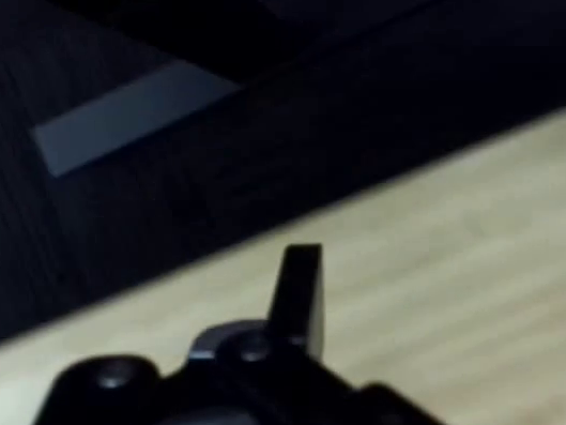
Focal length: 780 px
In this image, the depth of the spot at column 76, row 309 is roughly 115 cm.
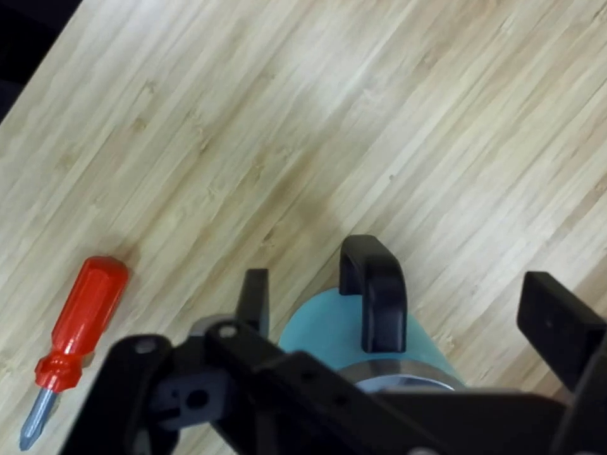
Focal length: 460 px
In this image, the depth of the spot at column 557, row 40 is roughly 26 cm.
